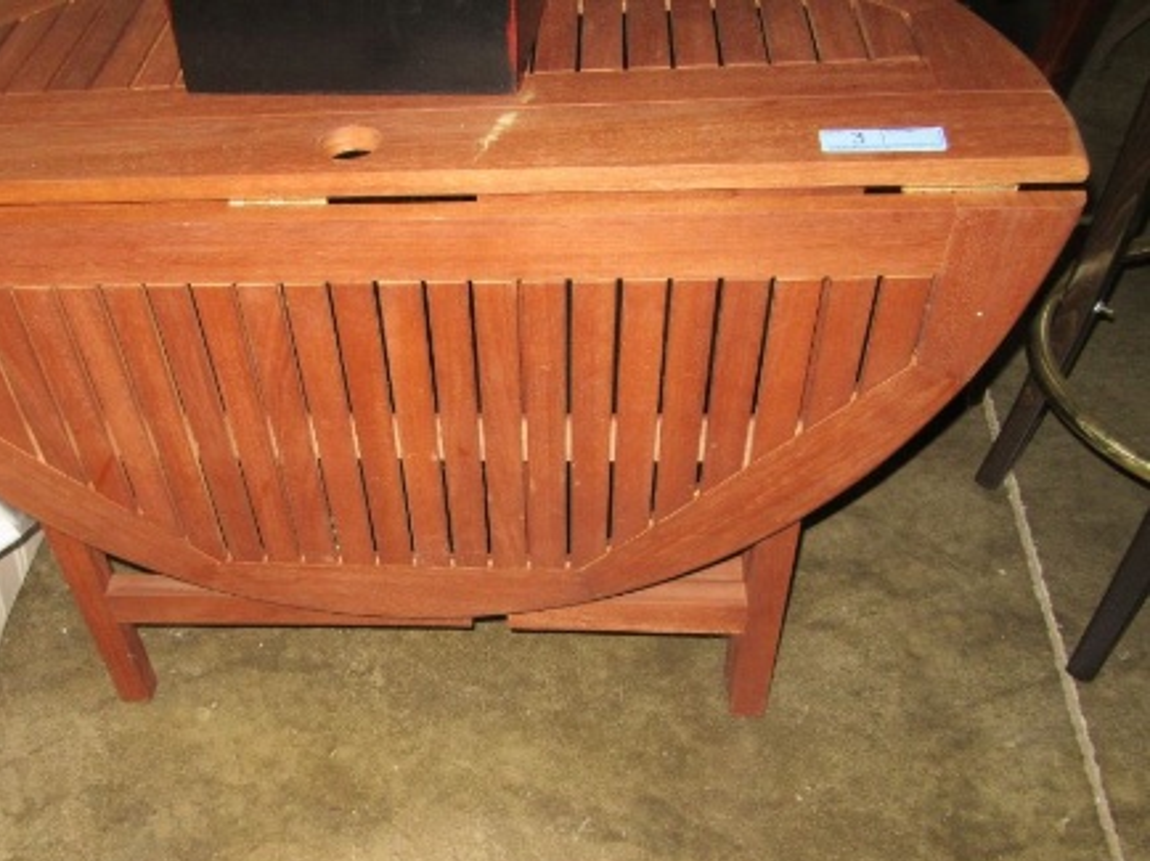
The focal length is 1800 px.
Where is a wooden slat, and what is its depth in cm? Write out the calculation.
Location: (372, 417)
Endpoints: (351, 284), (396, 562)
Apparent size = sqrt((396 - 351)^2 + (562 - 284)^2) = 282 px
Real size ≈ 26.8 cm
Distance = focal length * real size / apparent size = 1800 * 26.8 / 282 = 171.1 cm
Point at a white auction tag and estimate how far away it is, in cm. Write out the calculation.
Location: (886, 139)
Endpoints: (822, 141), (947, 139)
Apparent size = sqrt((947 - 822)^2 + (141 - 139)^2) = 125 px
Real size ≈ 10.6 cm
Distance = focal length * real size / apparent size = 1800 * 10.6 / 125 = 152.6 cm
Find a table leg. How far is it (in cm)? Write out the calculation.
Location: (761, 621)
Endpoints: (743, 713), (780, 531)
Apparent size = sqrt((780 - 743)^2 + (713 - 531)^2) = 186 px
Real size ≈ 20.4 cm
Distance = focal length * real size / apparent size = 1800 * 20.4 / 186 = 197.4 cm
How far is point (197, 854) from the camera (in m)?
2.04
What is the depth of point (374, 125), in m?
1.62
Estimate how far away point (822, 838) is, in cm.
199.0
